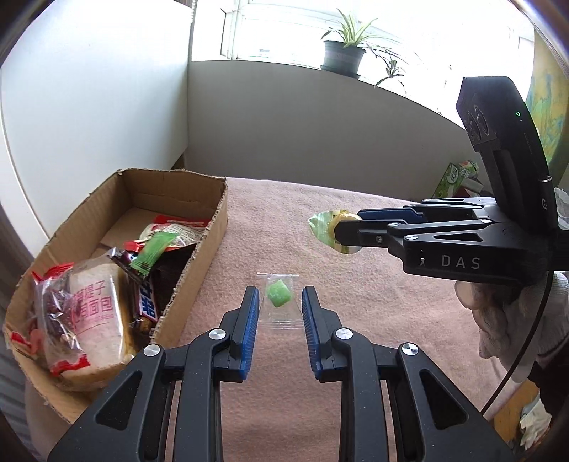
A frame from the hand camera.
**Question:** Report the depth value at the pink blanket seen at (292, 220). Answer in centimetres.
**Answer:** 28.9

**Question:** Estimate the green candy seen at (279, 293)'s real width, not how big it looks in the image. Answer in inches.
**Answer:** 0.5

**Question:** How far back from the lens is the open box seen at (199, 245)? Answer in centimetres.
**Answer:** 15.7

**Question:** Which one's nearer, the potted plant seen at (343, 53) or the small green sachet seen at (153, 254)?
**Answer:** small green sachet

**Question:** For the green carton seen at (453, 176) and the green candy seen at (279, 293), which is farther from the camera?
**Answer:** green carton

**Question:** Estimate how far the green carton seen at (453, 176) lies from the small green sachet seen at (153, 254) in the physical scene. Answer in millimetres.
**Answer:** 1097

